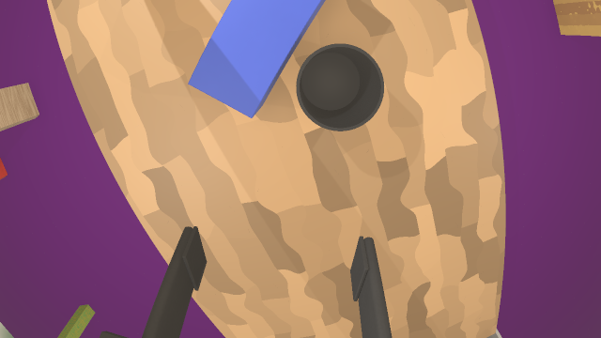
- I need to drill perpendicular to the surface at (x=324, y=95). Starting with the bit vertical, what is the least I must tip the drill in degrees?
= 0
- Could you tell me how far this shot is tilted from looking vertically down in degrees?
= 21
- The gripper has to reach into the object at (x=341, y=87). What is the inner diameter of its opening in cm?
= 9.1
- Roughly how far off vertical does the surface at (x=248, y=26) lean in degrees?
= 90
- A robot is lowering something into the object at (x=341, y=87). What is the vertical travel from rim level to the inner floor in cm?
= 10.9
